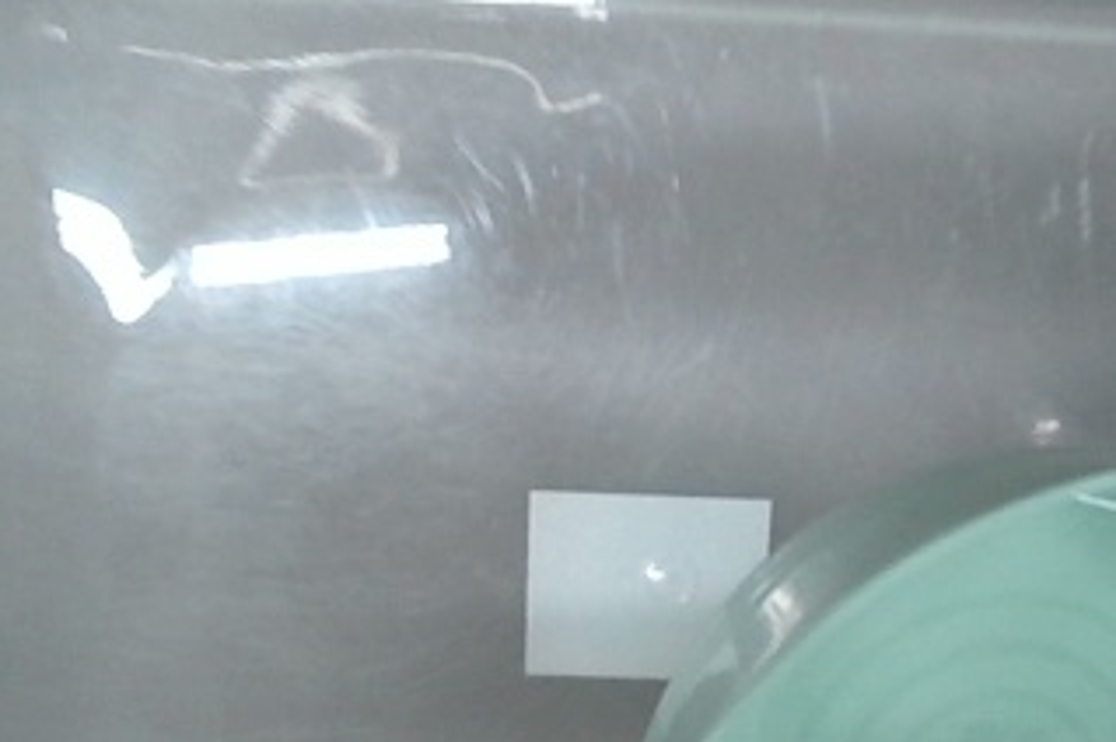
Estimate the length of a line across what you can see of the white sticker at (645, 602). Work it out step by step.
Real size ~ 3.6 cm
Edges: (643, 681), (650, 496)
Apparent size = sqrt((650 - 643)**2 + (681 - 496)**2) = 185 px
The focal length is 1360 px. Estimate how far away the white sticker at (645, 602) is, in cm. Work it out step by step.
Depth = focal length * real size / apparent size = 1360 * 3.6 / 185 = 26.5 cm
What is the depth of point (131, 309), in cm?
24.1
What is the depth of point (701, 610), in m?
0.255
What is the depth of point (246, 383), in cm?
24.5
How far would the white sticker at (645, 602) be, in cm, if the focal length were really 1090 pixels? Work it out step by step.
Depth = focal length * real size / apparent size = 1090 * 3.6 / 185 = 21.2 cm
